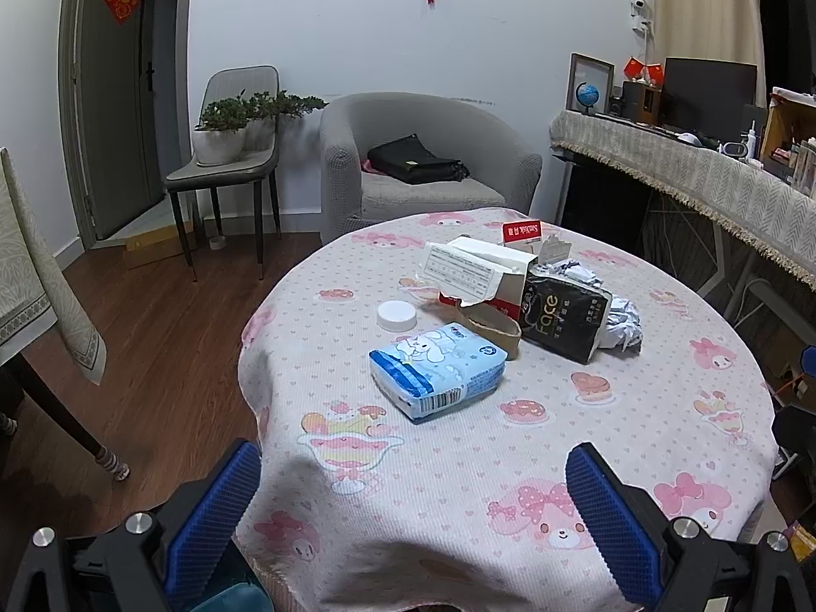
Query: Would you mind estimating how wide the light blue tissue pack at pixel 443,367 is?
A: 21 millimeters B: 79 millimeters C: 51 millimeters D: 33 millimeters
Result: B
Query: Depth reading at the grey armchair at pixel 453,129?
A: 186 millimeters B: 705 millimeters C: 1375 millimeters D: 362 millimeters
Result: C
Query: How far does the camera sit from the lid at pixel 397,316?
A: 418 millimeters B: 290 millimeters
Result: B
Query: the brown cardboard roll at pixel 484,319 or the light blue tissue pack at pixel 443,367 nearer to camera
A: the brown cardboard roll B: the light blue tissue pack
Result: B
